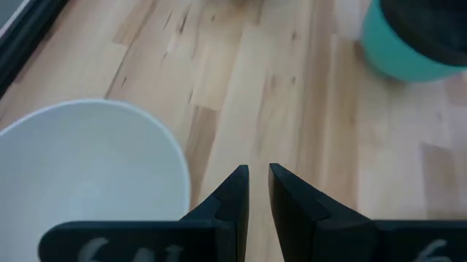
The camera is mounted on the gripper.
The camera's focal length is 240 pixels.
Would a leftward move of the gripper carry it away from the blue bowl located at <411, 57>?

yes

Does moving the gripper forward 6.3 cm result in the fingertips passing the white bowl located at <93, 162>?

no

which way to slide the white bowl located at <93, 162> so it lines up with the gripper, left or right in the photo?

right

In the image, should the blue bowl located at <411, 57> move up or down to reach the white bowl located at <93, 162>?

down

